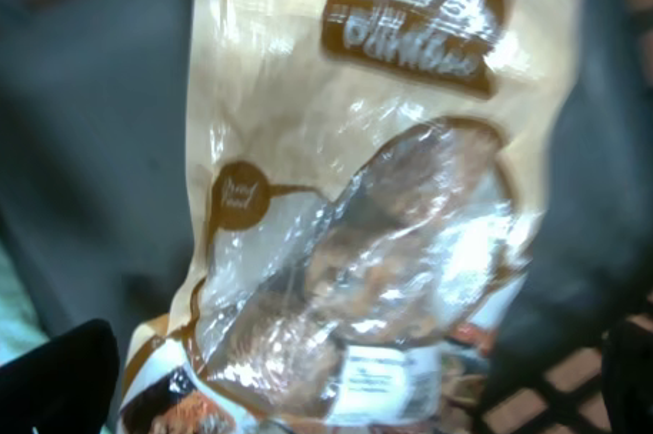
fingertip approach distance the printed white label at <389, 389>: 0.061 meters
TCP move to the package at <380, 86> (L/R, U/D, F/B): 0.011 meters to the right, then 0.030 meters up, then 0.092 meters forward
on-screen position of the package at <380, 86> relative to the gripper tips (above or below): above
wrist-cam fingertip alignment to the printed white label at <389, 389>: 0.016 meters to the right, then 0.085 meters down
